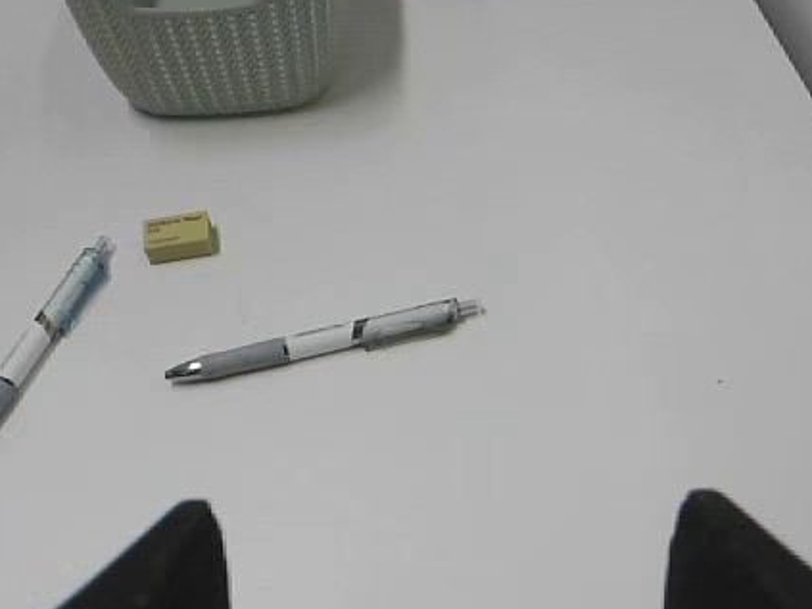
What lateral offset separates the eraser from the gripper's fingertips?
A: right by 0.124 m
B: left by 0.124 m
B
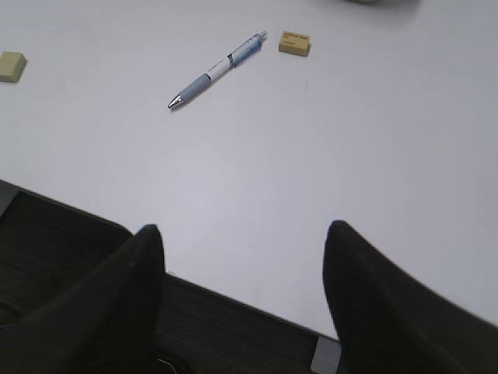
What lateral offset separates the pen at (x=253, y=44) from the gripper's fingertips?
Right by 0.014 m
